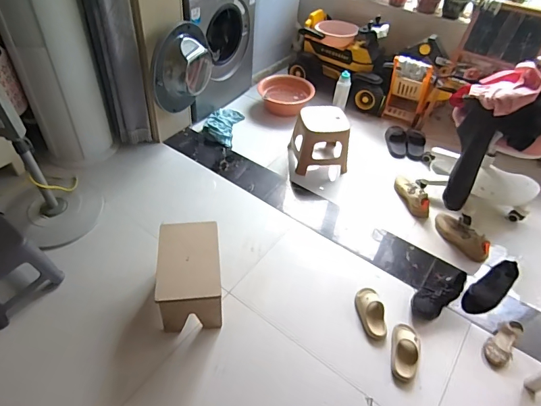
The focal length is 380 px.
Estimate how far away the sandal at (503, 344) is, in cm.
133.8
